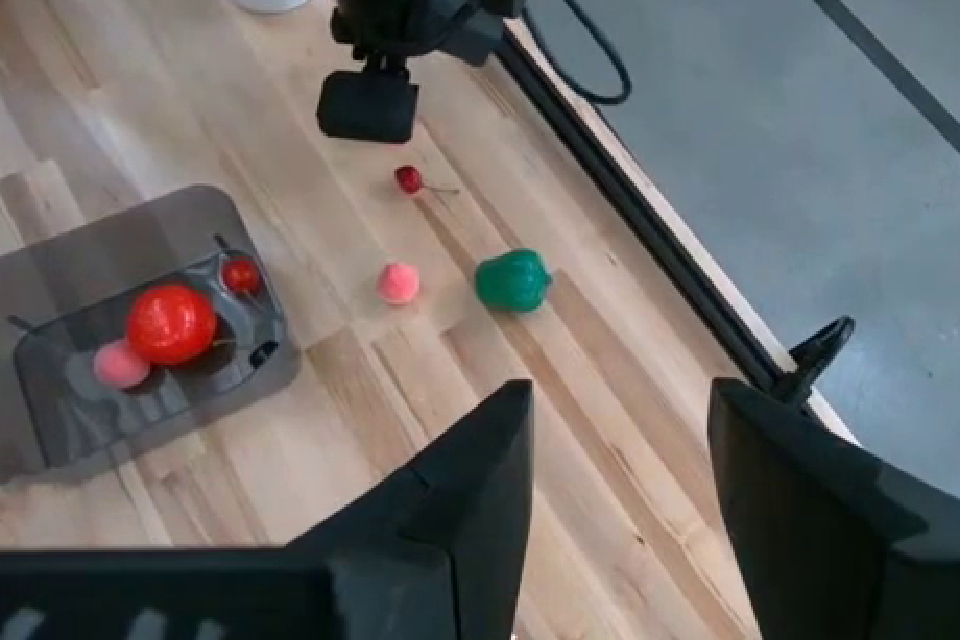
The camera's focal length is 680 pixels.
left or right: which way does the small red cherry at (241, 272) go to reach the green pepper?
right
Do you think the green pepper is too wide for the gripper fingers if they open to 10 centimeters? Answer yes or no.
No
